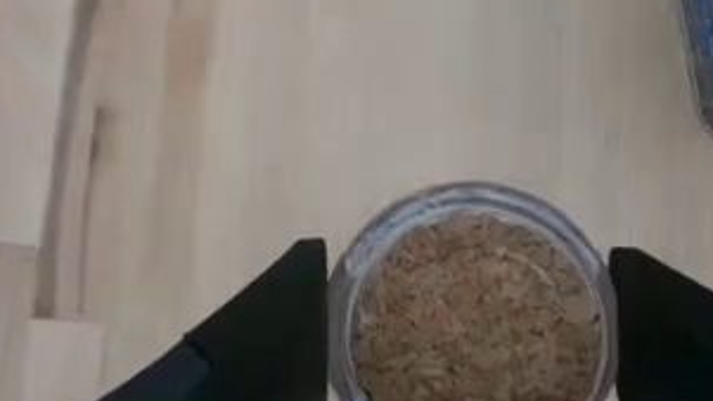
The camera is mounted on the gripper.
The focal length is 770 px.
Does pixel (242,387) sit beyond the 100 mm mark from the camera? No
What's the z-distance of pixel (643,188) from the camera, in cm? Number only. 19.7
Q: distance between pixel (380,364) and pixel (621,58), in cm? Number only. 13.8
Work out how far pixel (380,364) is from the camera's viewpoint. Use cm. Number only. 9.6
